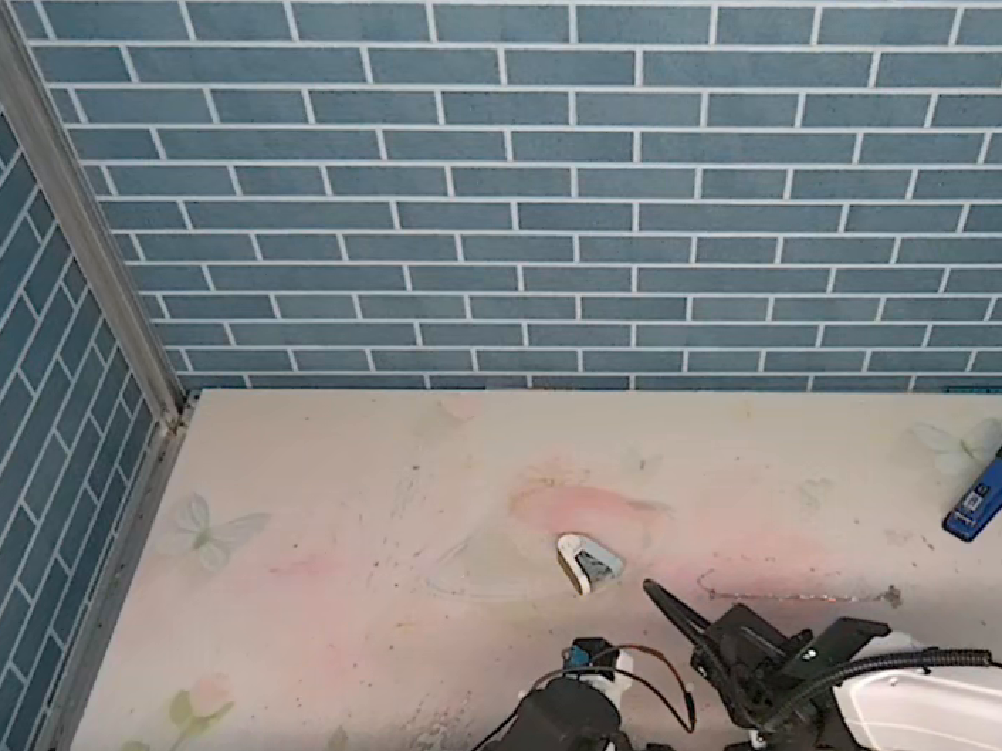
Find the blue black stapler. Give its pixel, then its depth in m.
(980, 506), 1.103 m
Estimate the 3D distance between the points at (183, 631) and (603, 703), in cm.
53.4
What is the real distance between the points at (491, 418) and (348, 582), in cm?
27.0
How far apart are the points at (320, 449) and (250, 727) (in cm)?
34.9
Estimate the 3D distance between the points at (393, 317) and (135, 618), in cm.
41.9
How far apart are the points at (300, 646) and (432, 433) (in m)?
0.307
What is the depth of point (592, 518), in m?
1.131
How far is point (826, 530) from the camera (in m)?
1.127
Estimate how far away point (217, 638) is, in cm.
102.8
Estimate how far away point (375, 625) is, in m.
1.041
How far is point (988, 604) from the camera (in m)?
1.065
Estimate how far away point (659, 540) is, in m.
1.117
